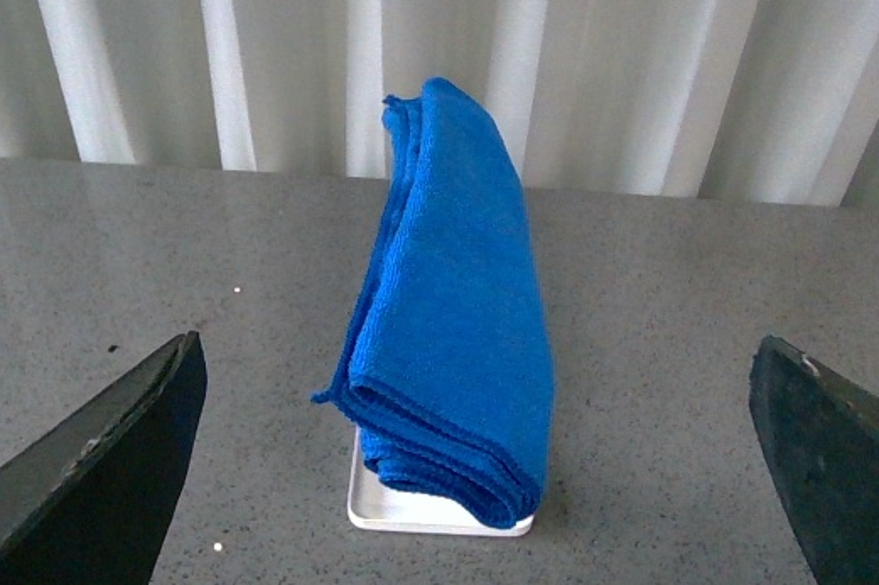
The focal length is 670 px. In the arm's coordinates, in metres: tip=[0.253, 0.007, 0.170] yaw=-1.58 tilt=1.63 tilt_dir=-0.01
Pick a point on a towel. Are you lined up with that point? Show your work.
Towel: pixel (452, 311)
Going straight down, the gripper lands: below the image
Offset right in the image ~ 0.016 m
Offset up in the image ~ 0.186 m
Image right, in the arm's axes = (cos(yaw), sin(yaw)) = (cos(-1.58), sin(-1.58)) = (-0.009, -1.000)
Image up, in the arm's axes = (-sin(yaw), cos(yaw)) = (1.000, -0.009)
Move = offset right * image right + offset up * image up = 0.016 * (-0.009, -1.000) + 0.186 * (1.000, -0.009) = (0.186, -0.018) m
Goal = tip + move = (0.253, 0.007) + (0.186, -0.018) = (0.439, -0.011) m
Length of the move = sqrt(0.186**2 + (-0.018)**2) = 0.187 m
Lined up (within 0.02 m)? 0.187 >= 0.02, so no
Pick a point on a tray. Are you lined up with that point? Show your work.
Tray: pixel (377, 513)
Going straight down, the gripper lands: below the image
Offset right in the image ~ -0.020 m
Offset up in the image ~ 0.186 m
Image right, in the arm's axes = (cos(yaw), sin(yaw)) = (cos(-1.58), sin(-1.58)) = (-0.009, -1.000)
Image up, in the arm's axes = (-sin(yaw), cos(yaw)) = (1.000, -0.009)
Move = offset right * image right + offset up * image up = -0.020 * (-0.009, -1.000) + 0.186 * (1.000, -0.009) = (0.186, 0.018) m
Goal = tip + move = (0.253, 0.007) + (0.186, 0.018) = (0.439, 0.025) m
Length of the move = sqrt(0.186**2 + 0.018**2) = 0.187 m
Lined up (within 0.02 m)? 0.187 >= 0.02, so no
